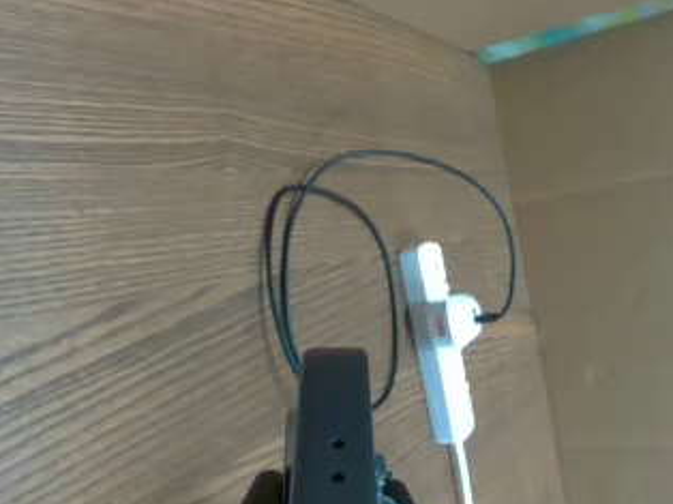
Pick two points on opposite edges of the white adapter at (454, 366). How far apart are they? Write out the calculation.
True size ≈ 20.7 cm
Opposite edges: (431, 244), (468, 435)
Size in pixels = √((468 − 431)² + (435 − 244)²) = 195 px
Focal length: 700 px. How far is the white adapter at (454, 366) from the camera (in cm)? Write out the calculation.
Distance = focal length × true size ÷ size in pixels = 700 × 20.7 ÷ 195 = 74.3 cm
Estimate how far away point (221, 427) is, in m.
0.465
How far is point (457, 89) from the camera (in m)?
0.941
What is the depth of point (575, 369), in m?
1.041
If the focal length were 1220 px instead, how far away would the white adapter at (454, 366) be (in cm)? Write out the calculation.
Distance = focal length × true size ÷ size in pixels = 1220 × 20.7 ÷ 195 = 129.5 cm
